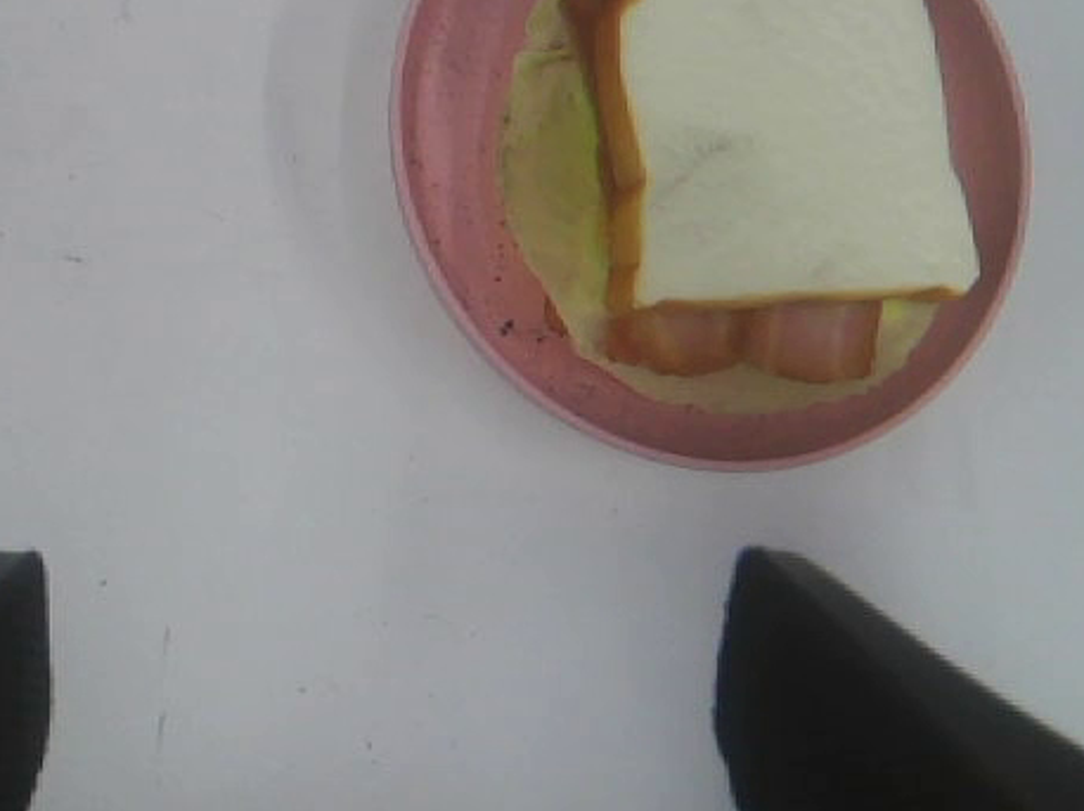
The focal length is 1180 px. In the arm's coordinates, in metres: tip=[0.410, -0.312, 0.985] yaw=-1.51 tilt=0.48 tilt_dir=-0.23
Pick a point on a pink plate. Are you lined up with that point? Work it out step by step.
Pink plate: at (450, 117)
Where the gripper would land: (255, 507)
Gap right in the image: about 0.060 m
Gap up in the image: about 0.123 m
Image right, in the arm's axes = (cos(yaw), sin(yaw)) = (cos(-1.51), sin(-1.51)) = (0.061, -0.998)
Image up, in the arm's axes = (-sin(yaw), cos(yaw)) = (0.998, 0.061)
Move = gap right * image right + gap up * image up = 0.060 * (0.061, -0.998) + 0.123 * (0.998, 0.061) = (0.126, -0.052) m
New position = tip + move = (0.410, -0.312) + (0.126, -0.052) = (0.536, -0.364) m
Distance to move = sqrt(0.126^2 + (-0.052)^2) = 0.136 m
Lined up (within 0.02 m)? 0.136 >= 0.02, so no
